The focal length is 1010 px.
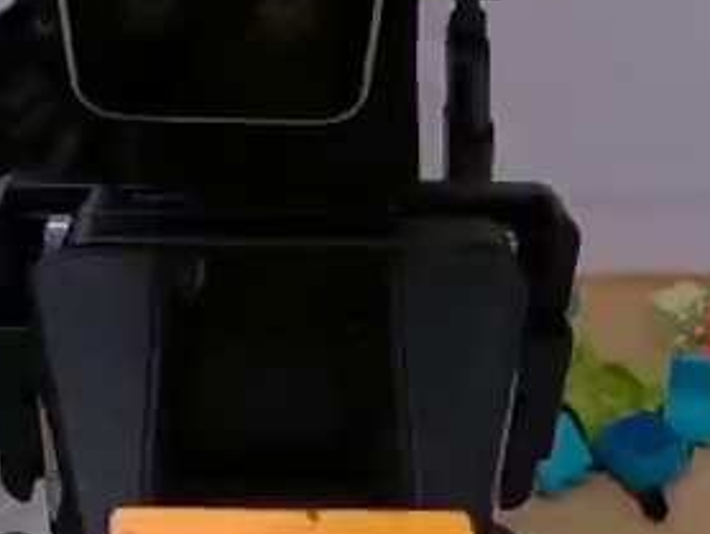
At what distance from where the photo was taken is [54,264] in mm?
145

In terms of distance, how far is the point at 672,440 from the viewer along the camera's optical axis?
1.733 feet

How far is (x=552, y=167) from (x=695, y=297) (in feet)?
0.70

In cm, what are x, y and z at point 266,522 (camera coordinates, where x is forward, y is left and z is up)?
(8.9, 0.8, -2.2)

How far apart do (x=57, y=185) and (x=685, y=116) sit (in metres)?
0.68

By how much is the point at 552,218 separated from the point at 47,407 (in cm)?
8.9

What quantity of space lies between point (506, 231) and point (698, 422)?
415mm

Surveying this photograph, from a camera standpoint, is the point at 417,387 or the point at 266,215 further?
the point at 266,215

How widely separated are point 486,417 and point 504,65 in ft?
2.19

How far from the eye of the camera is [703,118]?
2.526 feet

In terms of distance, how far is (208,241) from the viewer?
0.15 m

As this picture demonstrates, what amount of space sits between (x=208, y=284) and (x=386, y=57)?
1.71 inches

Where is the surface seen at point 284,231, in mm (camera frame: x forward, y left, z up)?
(154, 11, 6)

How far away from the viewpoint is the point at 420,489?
5.07 inches

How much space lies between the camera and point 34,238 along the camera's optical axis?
169 millimetres

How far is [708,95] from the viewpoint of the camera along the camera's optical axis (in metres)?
0.76

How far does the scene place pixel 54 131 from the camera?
246 millimetres

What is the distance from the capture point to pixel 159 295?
5.72 inches

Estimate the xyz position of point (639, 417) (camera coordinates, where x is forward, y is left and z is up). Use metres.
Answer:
(0.540, -0.145, -0.077)
